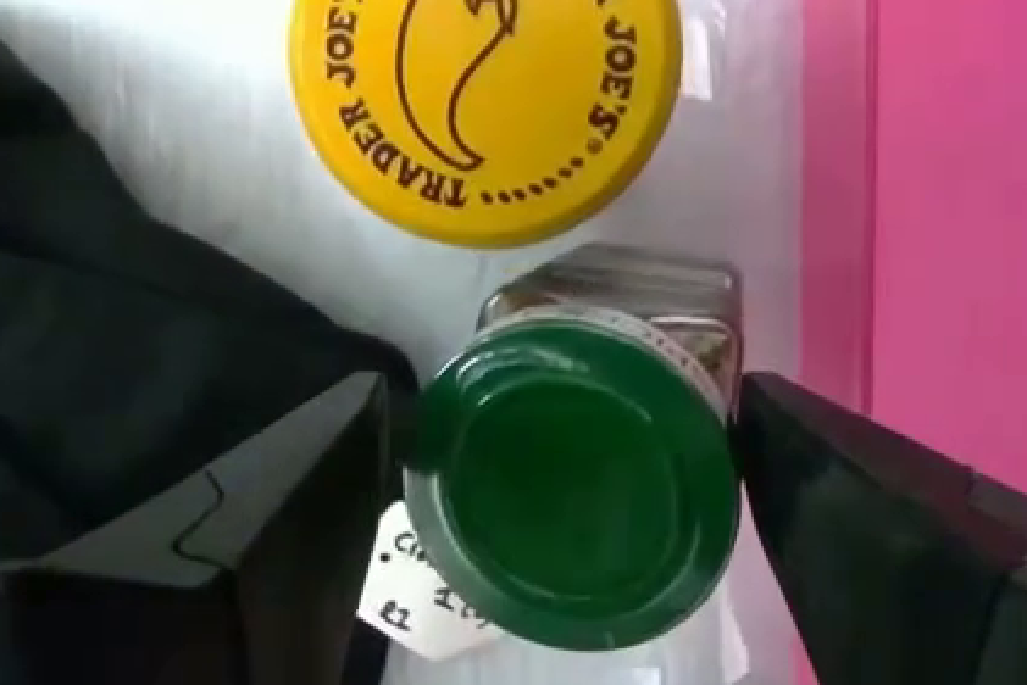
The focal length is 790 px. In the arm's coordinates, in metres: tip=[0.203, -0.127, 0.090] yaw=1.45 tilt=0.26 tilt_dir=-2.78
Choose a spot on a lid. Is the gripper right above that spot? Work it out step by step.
Lid: pixel (486, 20)
Spot straight below the gripper: (573, 412)
Offset right in the image ≈ -0.010 m
Offset up in the image ≈ 0.052 m
Image right, in the arm's axes = (cos(yaw), sin(yaw)) = (cos(1.45), sin(1.45)) = (0.121, 0.993)
Image up, in the arm's axes = (-sin(yaw), cos(yaw)) = (-0.993, 0.121)
Move = offset right * image right + offset up * image up = -0.010 * (0.121, 0.993) + 0.052 * (-0.993, 0.121) = (-0.053, -0.004) m
Target = tip + move = (0.203, -0.127) + (-0.053, -0.004) = (0.150, -0.131) m
Length of the move = sqrt((-0.053)^2 + (-0.004)^2) = 0.053 m
Lined up (within 0.02 m)? 0.053 >= 0.02, so no
